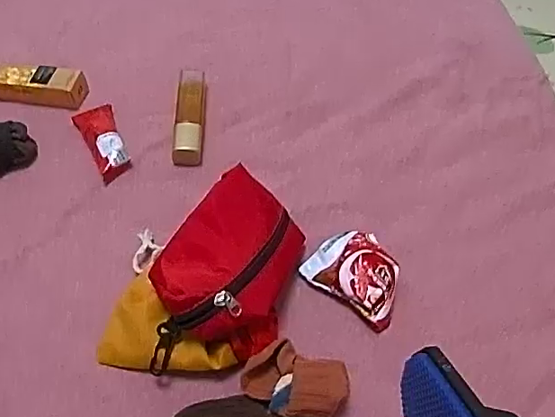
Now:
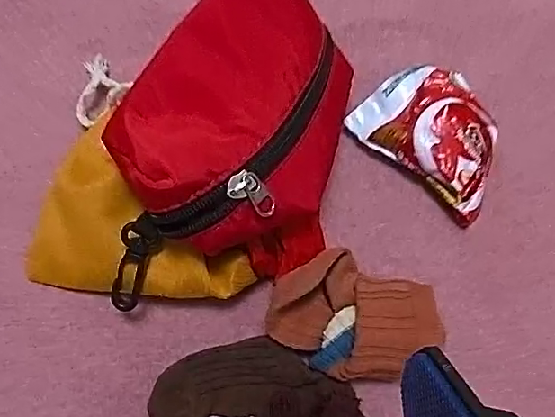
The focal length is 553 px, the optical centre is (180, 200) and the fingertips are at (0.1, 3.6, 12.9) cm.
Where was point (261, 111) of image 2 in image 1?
[235, 259]
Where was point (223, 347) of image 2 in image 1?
[215, 400]
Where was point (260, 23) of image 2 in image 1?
[236, 212]
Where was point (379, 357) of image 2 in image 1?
[306, 400]
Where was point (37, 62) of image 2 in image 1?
[107, 233]
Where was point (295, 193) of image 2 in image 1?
[254, 305]
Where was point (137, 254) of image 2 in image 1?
[165, 343]
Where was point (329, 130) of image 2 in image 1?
[281, 272]
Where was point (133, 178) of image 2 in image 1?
[164, 296]
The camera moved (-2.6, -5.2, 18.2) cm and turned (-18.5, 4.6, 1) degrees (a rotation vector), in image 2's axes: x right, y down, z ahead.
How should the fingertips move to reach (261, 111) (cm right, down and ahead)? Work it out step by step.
In image 1: (235, 259)
Lens distortion: small
With the camera's turn undone = (235, 259) rotated by (18.5, -4.6, -1) degrees = (190, 78)
Shift in x = 190 − 261 = -71 px
Pixels from centre = 190 − 180 = 10 px
Depth = (focal length × move right − pixels from centre × move ahead) / shift = (553 × (-2.6) − 10 × 18.2) / (-71) = (-1437.8 − 182) / (-71) = -1619.8 / (-71) = 22.8 cm
Right of the camera = (x − centre x) × depth / focal length = (261 − 180) × 22.8 / 553 = 3.3 cm
Down from the camera = (y − centre y) × depth / focal length = (111 − 200) × 22.8 / 553 = -3.7 cm
Offset = (right, down, depth) − fingertips = (3.3, -3.7, 22.8) − (0.1, 3.6, 12.9) = (3.2, -7.3, 9.9) cm
Between the fingers? no
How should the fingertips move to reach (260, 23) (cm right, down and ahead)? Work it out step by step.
In image 1: (236, 212)
Lens distortion: small
With the camera's turn undone = (236, 212) rotated by (18.5, -4.6, -1) degrees = (191, 28)
Shift in x = 191 − 260 = -69 px
Pixels from centre = 191 − 180 = 11 px
Depth = (focal length × move right − pixels from centre × move ahead) / shift = (553 × (-2.6) − 11 × 18.2) / (-69) = (-1437.8 − 200.2) / (-69) = -1638 / (-69) = 23.7 cm
Right of the camera ≈ 3.6 cm
Down from the camera ≈ -7.9 cm
Offset = (right, down, depth) − fingertips = (3.6, -7.9, 23.7) − (0.1, 3.6, 12.9) = (3.5, -11.5, 10.8) cm
Between the fingers? no
